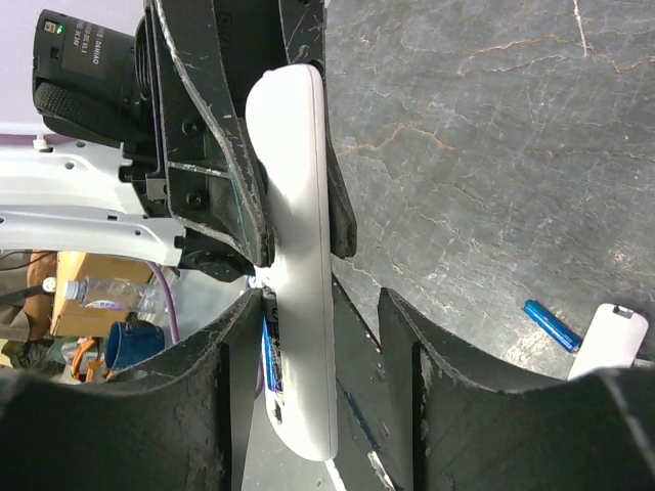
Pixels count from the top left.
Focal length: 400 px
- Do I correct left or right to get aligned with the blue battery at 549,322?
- Going by the photo, right.
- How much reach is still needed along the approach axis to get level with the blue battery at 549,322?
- 4.9 centimetres from the fingertips.
